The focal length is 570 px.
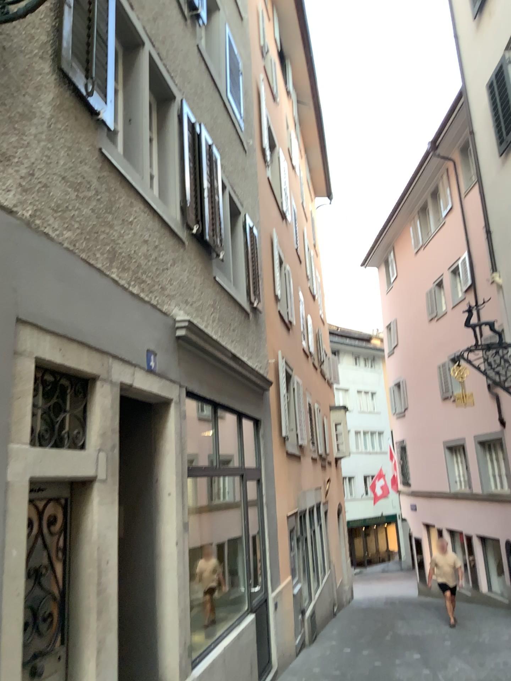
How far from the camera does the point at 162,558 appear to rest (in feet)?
14.2

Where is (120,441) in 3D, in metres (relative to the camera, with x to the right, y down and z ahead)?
(-1.06, 0.80, 4.43)

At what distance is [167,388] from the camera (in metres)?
4.35

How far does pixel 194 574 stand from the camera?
4547 millimetres

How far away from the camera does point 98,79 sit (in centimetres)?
360

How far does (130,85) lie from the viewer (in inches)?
180

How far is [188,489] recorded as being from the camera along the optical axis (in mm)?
4621

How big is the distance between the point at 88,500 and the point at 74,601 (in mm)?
527

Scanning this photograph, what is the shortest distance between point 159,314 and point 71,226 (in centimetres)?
123

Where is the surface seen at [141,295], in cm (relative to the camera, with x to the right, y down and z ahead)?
(-83, -31, 410)

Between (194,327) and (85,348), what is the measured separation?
169cm

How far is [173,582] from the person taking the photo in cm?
433

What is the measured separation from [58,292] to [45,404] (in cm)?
60

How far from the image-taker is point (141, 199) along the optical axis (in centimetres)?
432

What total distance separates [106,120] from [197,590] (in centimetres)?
358

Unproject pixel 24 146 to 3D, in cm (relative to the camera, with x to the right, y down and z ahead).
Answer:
(-117, -97, 286)

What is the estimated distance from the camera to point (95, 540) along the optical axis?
3.21 metres
